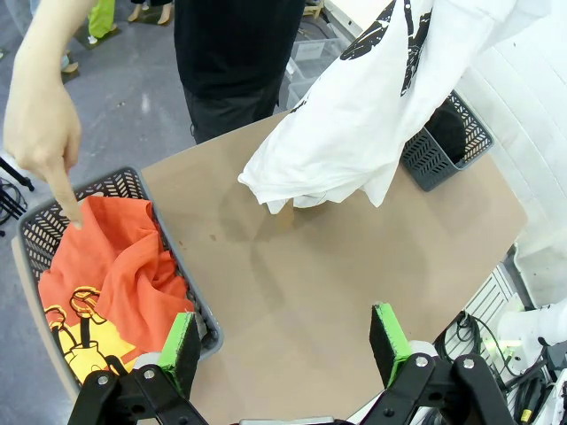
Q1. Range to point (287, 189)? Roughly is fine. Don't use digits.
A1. fifteen inches

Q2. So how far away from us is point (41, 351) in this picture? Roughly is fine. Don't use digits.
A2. forty-one inches

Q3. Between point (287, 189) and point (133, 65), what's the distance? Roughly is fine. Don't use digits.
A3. seventy-five inches

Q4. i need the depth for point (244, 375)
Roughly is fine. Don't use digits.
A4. nineteen inches

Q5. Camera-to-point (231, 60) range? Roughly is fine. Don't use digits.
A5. twenty-seven inches

